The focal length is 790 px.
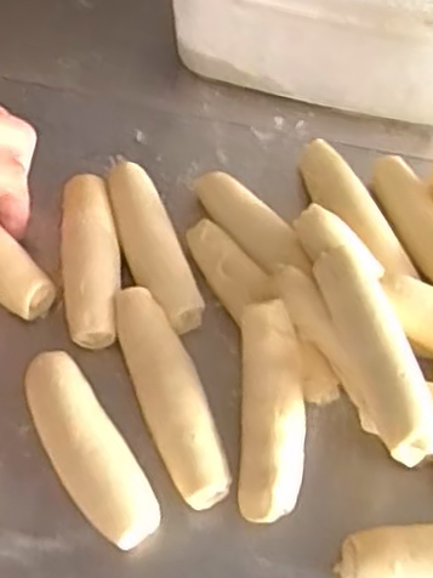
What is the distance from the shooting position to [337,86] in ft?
1.583

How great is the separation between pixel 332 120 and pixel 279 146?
0.137 ft

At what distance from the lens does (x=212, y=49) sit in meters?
0.496

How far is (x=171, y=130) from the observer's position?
1.646ft

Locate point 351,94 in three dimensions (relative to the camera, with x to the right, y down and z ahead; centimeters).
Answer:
(8.6, -12.4, 48.6)

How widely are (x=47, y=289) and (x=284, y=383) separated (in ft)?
0.447

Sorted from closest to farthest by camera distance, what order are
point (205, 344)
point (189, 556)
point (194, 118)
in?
point (189, 556), point (205, 344), point (194, 118)

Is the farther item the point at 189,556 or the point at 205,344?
the point at 205,344

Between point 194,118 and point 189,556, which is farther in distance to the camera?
point 194,118

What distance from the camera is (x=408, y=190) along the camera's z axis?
1.502ft

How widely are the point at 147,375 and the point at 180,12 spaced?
22.9cm

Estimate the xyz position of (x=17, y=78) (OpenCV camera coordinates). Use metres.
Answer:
(-0.132, -0.141, 0.517)

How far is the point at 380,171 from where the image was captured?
46.6 cm

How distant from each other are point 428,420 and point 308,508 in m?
0.082

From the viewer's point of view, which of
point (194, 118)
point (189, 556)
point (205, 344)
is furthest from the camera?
point (194, 118)

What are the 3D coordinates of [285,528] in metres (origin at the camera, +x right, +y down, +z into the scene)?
(0.033, 0.110, 0.380)

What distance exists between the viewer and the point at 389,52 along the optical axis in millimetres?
432

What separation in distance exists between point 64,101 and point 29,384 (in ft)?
0.674

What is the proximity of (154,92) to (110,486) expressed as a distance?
0.268 m

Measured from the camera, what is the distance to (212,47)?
0.494 meters

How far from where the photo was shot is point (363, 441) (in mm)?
408

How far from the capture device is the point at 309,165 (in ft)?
1.550
